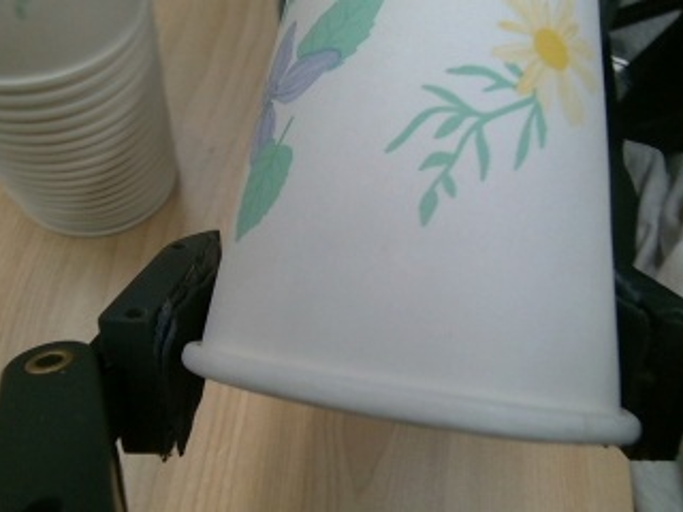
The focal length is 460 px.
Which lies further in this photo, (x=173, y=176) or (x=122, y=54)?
(x=173, y=176)

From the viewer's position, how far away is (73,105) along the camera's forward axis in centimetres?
13.0

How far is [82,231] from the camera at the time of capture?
194mm

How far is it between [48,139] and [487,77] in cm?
13.2

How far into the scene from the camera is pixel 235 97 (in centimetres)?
24.3

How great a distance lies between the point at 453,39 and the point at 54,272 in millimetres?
189

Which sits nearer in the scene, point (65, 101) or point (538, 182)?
point (538, 182)

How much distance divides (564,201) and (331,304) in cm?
3.6

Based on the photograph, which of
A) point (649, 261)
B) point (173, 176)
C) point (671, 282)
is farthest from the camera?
point (649, 261)

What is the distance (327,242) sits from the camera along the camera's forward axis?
0.064 metres

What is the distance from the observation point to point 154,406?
0.236ft

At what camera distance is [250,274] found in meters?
0.070

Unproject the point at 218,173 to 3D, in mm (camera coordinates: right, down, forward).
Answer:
(-60, -40, 224)

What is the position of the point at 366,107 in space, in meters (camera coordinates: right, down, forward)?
(0.003, -0.021, 0.065)

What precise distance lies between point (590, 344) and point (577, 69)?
0.042m

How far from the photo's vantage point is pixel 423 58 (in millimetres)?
65

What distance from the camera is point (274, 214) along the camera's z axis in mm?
69
